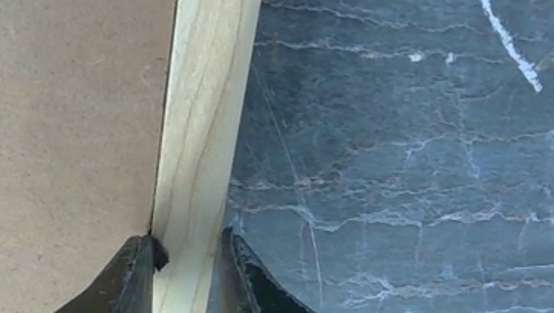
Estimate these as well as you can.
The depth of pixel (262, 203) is 160 millimeters.
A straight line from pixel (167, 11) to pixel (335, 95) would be 41 millimeters long.
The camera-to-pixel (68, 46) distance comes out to 139 millimeters.
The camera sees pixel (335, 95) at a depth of 148 millimeters.
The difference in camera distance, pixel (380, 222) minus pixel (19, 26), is 28 millimeters.
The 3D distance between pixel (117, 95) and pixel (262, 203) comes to 44 millimeters.
